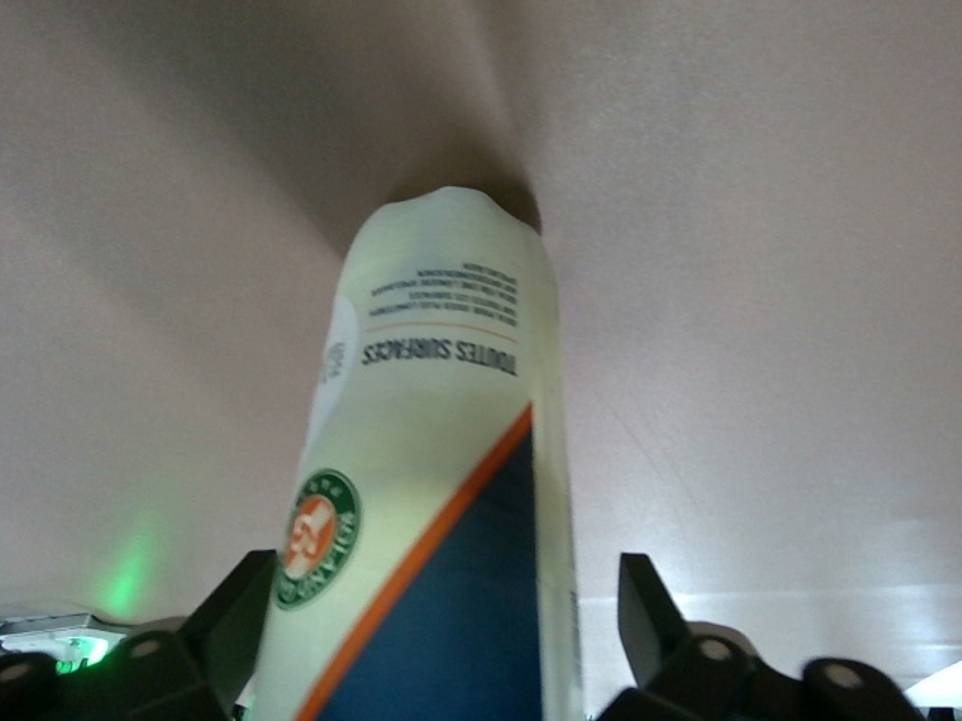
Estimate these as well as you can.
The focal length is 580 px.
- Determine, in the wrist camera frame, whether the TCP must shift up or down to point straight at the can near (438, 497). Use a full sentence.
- To face the can near (438, 497) head-on, the arm should shift in its camera frame up.
